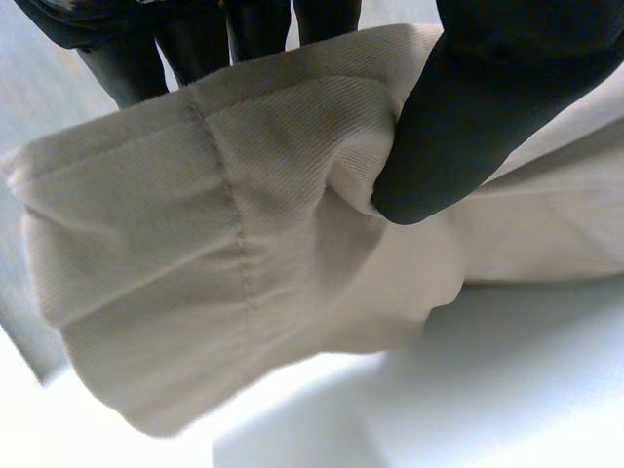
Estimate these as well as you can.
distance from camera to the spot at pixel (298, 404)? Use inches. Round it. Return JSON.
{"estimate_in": 16}
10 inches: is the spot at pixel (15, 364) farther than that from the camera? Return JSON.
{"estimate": true}
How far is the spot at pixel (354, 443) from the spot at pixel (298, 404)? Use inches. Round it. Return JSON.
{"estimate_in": 3}
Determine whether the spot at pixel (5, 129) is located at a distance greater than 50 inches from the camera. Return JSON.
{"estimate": false}
